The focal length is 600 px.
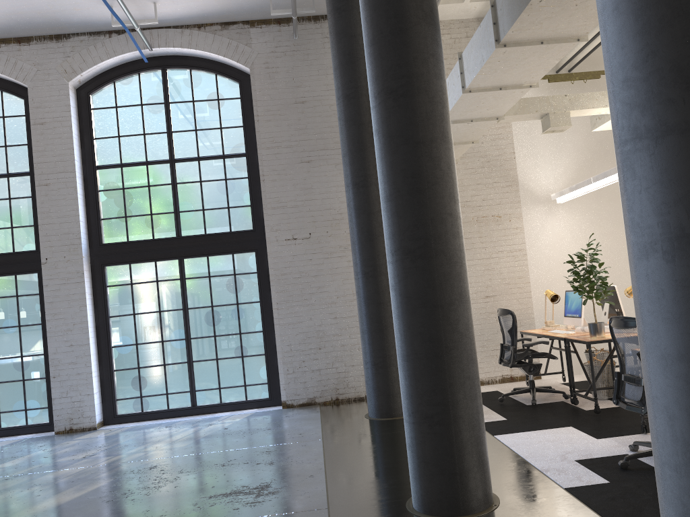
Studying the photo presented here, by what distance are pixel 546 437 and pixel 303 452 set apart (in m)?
2.23

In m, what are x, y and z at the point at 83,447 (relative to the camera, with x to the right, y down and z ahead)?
(-3.02, 2.08, 6.89)

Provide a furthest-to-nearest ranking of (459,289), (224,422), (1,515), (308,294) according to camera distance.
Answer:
(308,294) → (224,422) → (1,515) → (459,289)

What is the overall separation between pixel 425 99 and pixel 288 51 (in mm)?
5133

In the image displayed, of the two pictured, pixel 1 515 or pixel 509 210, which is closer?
pixel 1 515

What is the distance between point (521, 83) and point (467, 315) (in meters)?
2.16

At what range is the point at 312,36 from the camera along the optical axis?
27.6 feet

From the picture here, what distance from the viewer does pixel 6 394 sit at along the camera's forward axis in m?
8.24

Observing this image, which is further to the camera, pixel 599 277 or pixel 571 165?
pixel 571 165

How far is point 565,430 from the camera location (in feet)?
17.9

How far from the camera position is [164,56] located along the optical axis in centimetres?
855

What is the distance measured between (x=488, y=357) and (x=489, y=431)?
2.70m

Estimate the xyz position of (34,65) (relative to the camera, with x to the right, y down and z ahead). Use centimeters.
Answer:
(-425, -277, 818)

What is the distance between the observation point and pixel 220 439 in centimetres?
658

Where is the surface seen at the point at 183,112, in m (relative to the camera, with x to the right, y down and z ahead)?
(-2.32, -2.23, 8.58)

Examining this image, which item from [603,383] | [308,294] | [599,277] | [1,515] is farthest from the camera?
[308,294]

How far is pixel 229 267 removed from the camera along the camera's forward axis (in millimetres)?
8499

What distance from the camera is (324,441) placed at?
602 centimetres

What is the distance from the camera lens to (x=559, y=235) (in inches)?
333

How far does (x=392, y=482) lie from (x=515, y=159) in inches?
216

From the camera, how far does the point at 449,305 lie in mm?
3771

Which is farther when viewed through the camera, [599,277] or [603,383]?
[603,383]

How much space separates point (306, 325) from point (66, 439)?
11.0 ft
